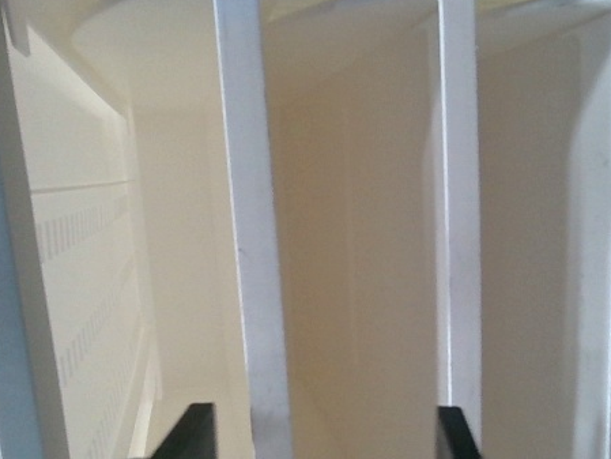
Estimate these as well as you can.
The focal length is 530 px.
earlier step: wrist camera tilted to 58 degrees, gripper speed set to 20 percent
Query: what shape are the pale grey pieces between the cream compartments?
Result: they're long, straight, narrow bars.
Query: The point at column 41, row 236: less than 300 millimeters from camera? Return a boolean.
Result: True
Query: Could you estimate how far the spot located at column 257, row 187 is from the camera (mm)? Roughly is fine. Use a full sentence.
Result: The scene depth at the spot located at column 257, row 187 is 141 millimeters.
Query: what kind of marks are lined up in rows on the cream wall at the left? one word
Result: stripes
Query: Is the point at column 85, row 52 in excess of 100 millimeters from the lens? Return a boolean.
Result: True
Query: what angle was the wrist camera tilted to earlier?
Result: 58 degrees
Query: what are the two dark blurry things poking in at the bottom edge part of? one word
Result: gripper
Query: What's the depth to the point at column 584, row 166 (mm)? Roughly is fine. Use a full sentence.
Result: The distance between the lens and the point at column 584, row 166 is 195 millimeters.
